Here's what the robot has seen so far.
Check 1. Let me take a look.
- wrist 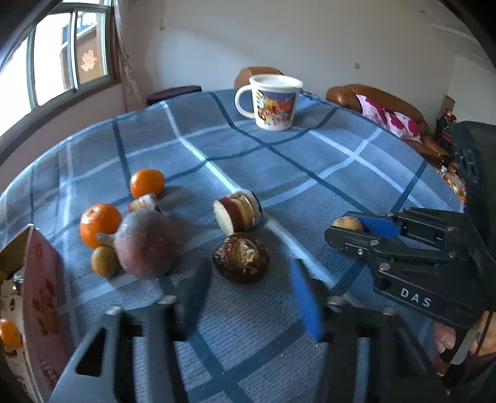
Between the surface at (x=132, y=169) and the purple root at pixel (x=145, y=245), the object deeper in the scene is the surface at (x=132, y=169).
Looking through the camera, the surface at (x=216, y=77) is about 1.89 meters away.
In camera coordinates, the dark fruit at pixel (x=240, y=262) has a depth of 0.13 meters.
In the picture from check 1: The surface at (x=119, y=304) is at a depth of 0.11 meters.
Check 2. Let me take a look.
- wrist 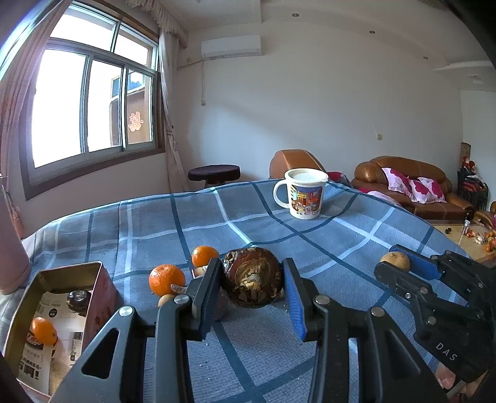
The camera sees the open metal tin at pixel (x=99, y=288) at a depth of 0.16 meters.
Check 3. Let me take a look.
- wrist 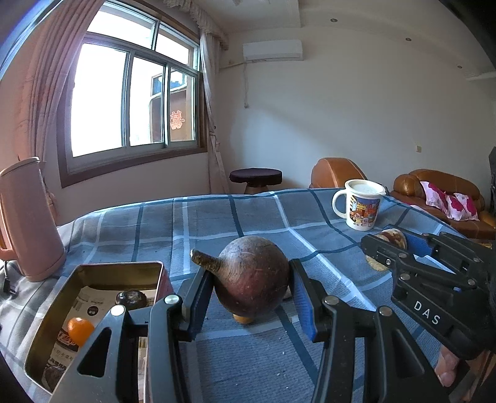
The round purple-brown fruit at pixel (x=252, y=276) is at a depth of 0.09 meters.
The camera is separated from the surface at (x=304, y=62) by 1.88 meters.
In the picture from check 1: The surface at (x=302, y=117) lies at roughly 0.35 meters from the camera.
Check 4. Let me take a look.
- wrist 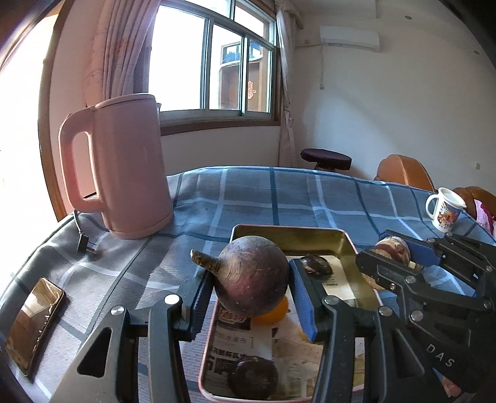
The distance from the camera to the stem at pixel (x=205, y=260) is 0.10 meters.
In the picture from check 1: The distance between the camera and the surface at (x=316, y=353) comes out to 0.10 meters.
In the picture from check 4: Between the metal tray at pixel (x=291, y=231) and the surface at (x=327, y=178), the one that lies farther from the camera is the surface at (x=327, y=178).
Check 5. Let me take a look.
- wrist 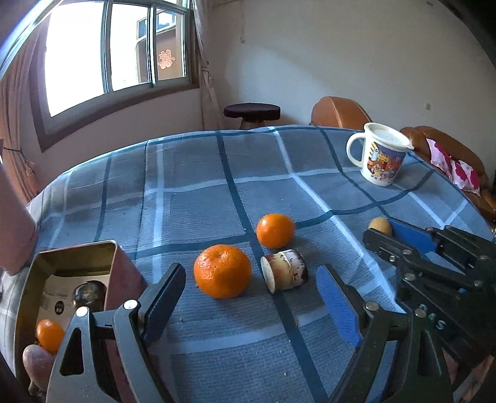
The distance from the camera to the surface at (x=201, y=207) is 0.24 meters.
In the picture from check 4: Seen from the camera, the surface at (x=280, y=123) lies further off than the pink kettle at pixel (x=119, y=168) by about 2.03 meters.
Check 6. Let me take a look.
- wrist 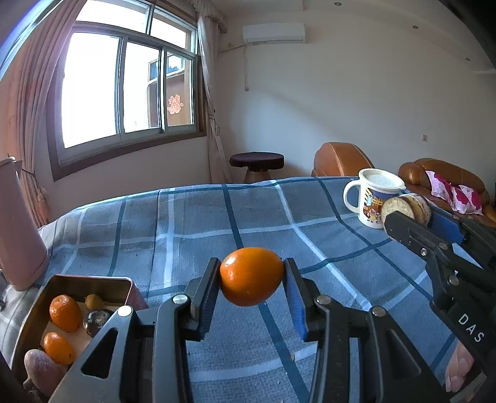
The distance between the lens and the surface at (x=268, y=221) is 0.34 meters.
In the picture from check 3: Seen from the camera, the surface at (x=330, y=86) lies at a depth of 1.93 meters.
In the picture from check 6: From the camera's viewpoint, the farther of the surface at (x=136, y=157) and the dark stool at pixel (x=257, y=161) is the dark stool at pixel (x=257, y=161).
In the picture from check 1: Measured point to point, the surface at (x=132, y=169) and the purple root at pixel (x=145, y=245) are 0.18 meters apart.
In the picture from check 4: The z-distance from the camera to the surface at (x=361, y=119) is 1.94 meters.
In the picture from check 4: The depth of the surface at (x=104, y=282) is 0.18 meters.
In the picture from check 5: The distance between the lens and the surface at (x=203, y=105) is 2.03 meters.
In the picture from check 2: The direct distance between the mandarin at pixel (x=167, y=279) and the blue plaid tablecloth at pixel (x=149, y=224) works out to 0.20 meters.
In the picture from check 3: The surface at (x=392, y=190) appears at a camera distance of 2.14 meters.
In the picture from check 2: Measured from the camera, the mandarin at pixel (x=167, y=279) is 0.20 meters away.
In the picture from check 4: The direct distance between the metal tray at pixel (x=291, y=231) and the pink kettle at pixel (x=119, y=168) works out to 0.27 meters.
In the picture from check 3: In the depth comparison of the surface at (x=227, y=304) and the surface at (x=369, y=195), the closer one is the surface at (x=227, y=304).
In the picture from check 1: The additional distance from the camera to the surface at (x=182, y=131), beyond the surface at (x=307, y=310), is 0.22 meters.
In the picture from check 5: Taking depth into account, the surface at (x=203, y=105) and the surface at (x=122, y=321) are 2.45 meters apart.
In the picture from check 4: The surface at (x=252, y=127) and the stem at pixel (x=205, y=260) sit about 1.93 meters from each other.
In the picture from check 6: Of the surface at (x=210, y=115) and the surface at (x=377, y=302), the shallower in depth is the surface at (x=377, y=302).
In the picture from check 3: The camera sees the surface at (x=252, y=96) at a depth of 2.25 meters.
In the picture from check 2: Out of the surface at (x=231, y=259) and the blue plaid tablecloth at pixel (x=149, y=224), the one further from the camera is the blue plaid tablecloth at pixel (x=149, y=224).
